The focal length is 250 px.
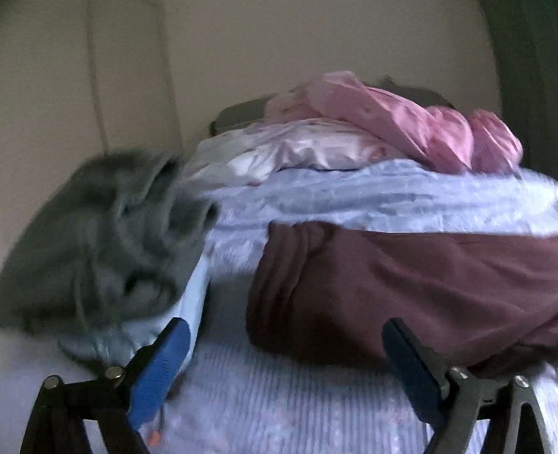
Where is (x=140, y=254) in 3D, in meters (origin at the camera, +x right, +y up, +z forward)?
(-0.090, -0.016, 0.147)

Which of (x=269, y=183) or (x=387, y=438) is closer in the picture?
(x=387, y=438)

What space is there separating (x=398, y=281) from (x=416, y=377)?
190 mm

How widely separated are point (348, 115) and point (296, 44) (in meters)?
1.464

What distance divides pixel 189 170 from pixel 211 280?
78.6 cm

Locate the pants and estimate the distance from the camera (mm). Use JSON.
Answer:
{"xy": [392, 283], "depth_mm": 235}

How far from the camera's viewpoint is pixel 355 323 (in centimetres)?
19.4

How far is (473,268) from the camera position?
10.46 inches

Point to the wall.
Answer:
(330,27)

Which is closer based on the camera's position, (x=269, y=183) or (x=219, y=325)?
(x=219, y=325)

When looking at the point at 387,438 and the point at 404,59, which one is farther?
the point at 404,59

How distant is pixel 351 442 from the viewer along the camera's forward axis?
14.0 centimetres

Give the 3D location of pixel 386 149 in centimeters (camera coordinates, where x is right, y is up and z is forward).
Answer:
(33.0, 24.7, 70.9)

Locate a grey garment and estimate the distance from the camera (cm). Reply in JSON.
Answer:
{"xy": [95, 238], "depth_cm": 13.8}

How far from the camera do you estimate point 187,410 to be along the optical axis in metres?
0.182

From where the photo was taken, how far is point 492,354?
0.482 ft

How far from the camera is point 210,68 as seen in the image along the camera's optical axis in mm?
1833

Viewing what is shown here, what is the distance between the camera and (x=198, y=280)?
266mm

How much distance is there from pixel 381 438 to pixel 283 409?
0.297 ft

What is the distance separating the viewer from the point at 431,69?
1539mm
